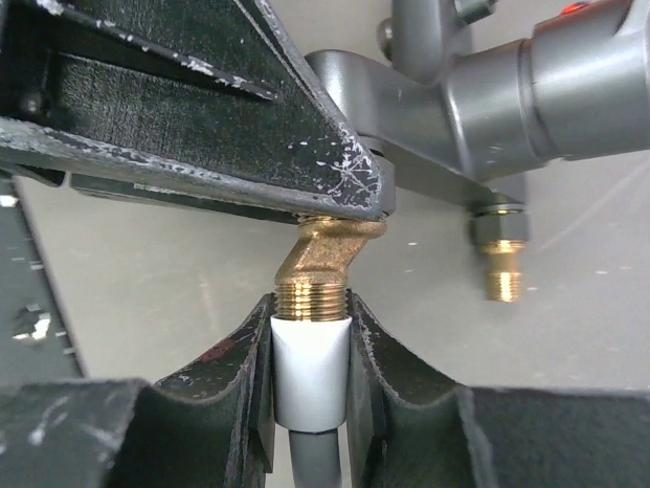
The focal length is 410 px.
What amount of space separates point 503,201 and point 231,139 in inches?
6.70

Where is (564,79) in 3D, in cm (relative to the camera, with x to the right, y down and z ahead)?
(7.5, -5.2, 12.8)

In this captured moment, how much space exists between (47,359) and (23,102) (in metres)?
0.188

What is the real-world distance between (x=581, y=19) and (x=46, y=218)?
0.252 meters

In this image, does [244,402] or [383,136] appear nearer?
[244,402]

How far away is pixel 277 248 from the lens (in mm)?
229

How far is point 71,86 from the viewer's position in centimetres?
7.5

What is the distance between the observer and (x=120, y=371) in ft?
0.699

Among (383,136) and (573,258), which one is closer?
(383,136)

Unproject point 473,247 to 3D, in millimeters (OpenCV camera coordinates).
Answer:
(88, 2, 244)

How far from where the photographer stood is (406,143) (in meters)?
0.127

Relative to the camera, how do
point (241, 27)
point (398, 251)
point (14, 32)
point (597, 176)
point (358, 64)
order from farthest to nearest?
point (597, 176)
point (398, 251)
point (358, 64)
point (241, 27)
point (14, 32)

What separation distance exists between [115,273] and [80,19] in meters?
0.174

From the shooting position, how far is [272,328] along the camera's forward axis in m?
0.113

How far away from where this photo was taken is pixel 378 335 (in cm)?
10.4

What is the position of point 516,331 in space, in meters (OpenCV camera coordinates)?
(0.114, 0.052, 0.242)

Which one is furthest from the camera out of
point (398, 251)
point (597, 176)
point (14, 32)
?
point (597, 176)

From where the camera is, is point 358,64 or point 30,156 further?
point 358,64

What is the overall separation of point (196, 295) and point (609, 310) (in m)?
0.248

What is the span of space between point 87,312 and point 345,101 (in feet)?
0.595

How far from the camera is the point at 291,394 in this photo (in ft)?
0.354

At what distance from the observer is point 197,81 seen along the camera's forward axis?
8.3 centimetres

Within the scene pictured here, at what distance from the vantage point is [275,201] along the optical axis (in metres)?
0.090
